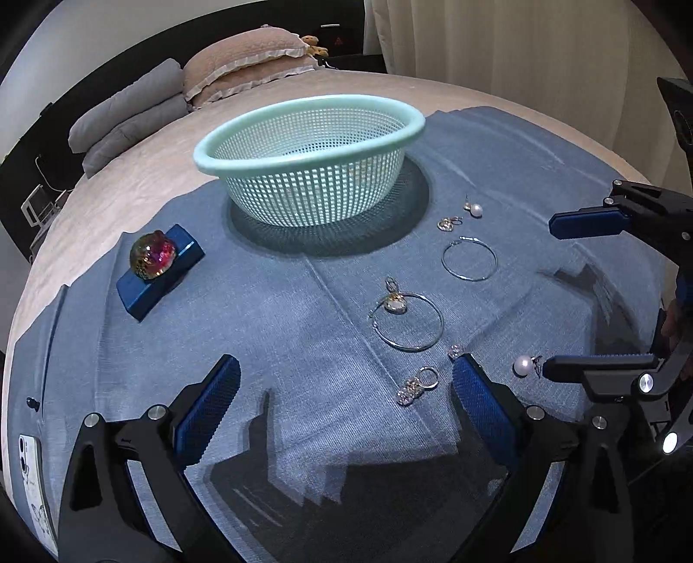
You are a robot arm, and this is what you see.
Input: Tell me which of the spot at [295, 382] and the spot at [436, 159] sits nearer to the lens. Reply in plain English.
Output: Weighing the spot at [295, 382] against the spot at [436, 159] for camera distance, the nearer is the spot at [295, 382].
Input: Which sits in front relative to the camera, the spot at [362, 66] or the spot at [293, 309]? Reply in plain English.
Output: In the depth comparison of the spot at [362, 66] and the spot at [293, 309], the closer one is the spot at [293, 309].
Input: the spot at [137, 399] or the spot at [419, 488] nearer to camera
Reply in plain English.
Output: Of the spot at [137, 399] and the spot at [419, 488], the camera is closer to the spot at [419, 488].
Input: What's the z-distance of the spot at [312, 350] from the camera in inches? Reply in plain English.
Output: The distance between the lens and the spot at [312, 350] is 6.0 in.
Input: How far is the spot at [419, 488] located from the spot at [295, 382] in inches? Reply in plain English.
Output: The distance separating the spot at [419, 488] and the spot at [295, 382] is roughly 3.5 in.
